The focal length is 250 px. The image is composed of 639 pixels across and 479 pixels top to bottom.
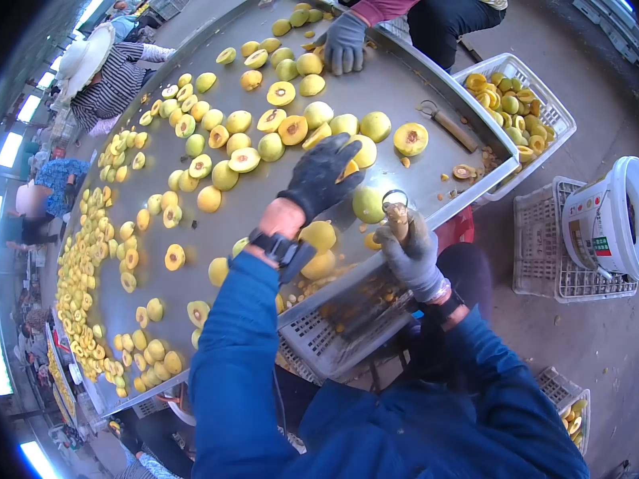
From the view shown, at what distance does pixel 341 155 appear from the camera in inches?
13.54

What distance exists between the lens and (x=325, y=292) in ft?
1.31

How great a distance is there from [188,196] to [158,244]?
17.8 cm

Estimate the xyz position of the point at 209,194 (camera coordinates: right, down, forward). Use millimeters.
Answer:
(-256, -104, 522)

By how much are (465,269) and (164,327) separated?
77.8 cm

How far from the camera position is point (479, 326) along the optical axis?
0.29 m

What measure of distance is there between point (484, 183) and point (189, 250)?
65.4 cm

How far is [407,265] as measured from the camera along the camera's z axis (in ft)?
1.00

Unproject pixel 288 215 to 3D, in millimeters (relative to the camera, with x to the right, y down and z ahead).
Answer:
(-41, -31, 325)

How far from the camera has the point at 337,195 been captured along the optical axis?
353 millimetres

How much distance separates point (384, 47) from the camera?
0.45 metres

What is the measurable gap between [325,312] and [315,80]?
71.1cm

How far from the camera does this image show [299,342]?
0.59 meters

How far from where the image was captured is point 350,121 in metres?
0.44

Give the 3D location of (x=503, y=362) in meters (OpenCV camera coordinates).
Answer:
(0.261, 0.177, 0.247)

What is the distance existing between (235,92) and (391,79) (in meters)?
0.43

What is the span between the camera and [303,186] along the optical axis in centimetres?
33.2

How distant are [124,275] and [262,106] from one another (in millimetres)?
654
